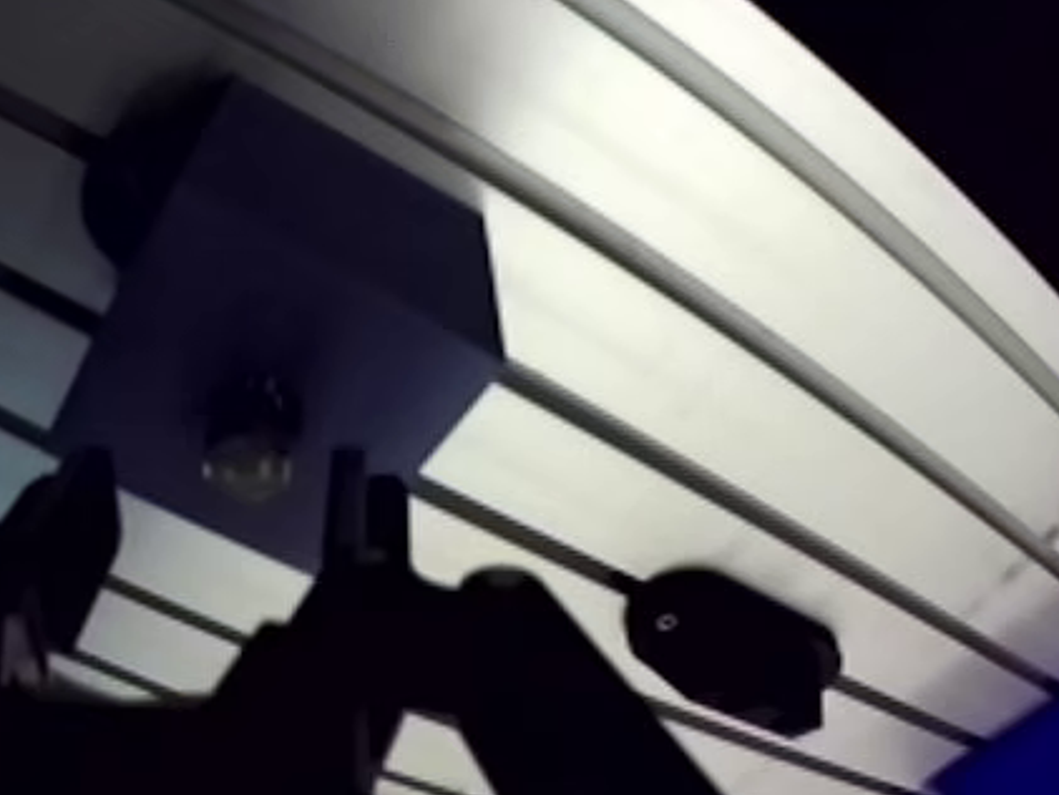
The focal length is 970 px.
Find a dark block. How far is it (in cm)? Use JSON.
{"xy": [305, 272], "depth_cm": 18.2}
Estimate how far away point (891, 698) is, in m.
0.372
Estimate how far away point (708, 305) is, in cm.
27.3
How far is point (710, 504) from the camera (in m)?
0.307
